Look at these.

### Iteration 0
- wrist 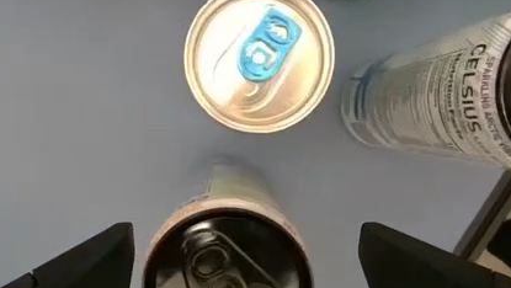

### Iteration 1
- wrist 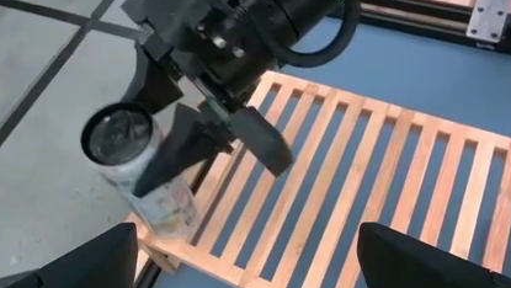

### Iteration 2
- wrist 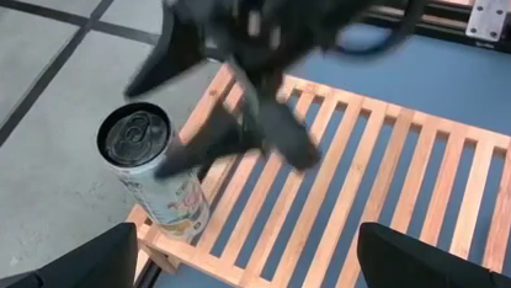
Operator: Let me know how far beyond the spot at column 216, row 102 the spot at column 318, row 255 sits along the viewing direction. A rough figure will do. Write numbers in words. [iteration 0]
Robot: fourteen centimetres

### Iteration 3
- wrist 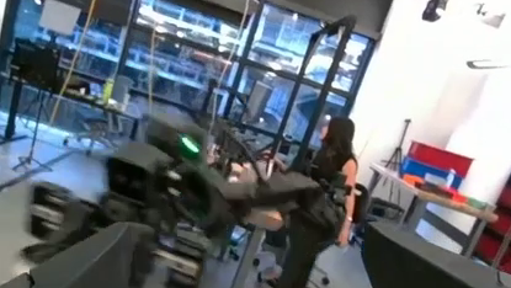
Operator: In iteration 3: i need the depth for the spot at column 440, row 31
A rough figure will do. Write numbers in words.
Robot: three hundred seventy-four centimetres

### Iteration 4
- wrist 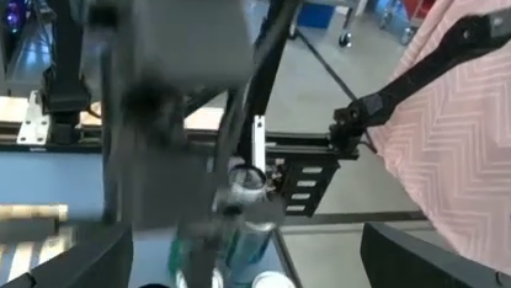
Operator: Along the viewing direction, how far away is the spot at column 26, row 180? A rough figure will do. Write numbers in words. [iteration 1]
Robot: one hundred forty-four centimetres
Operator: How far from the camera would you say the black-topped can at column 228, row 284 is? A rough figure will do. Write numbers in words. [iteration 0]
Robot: thirteen centimetres
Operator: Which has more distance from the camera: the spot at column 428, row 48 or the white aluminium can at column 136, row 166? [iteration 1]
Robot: the spot at column 428, row 48
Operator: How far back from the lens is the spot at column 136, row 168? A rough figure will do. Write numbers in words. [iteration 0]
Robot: twenty-six centimetres
